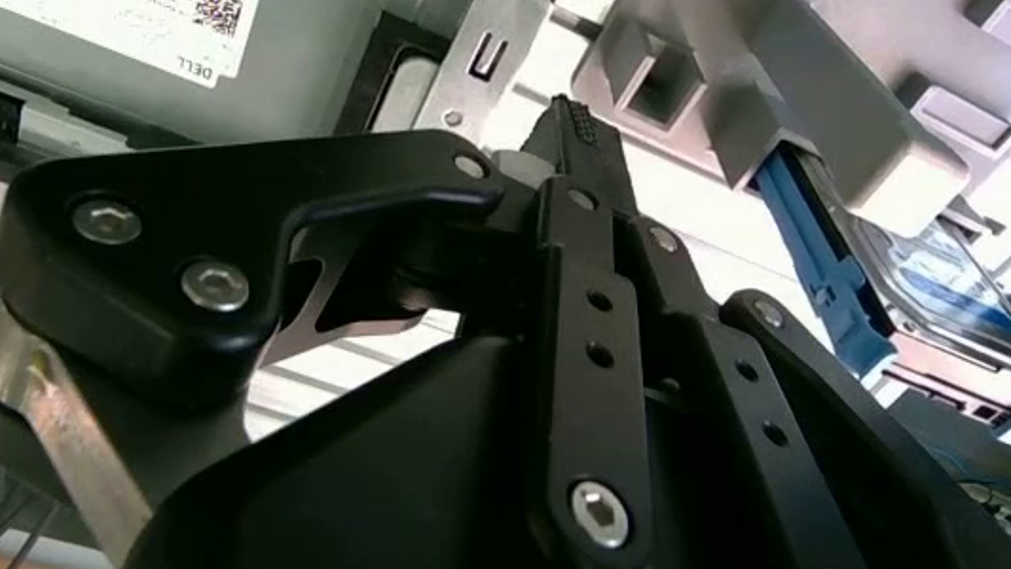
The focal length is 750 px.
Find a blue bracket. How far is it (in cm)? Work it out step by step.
Location: (831, 277)
Edges: (801, 280), (849, 256)
Size in the image = sqrt((849 - 801)**2 + (280 - 256)**2) = 54 px
Actual size ~ 1.9 cm
Distance = focal length * actual size / size in the image = 750 * 1.9 / 54 = 26.4 cm
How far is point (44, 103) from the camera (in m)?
0.184
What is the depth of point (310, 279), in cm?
9.6
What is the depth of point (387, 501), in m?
0.064
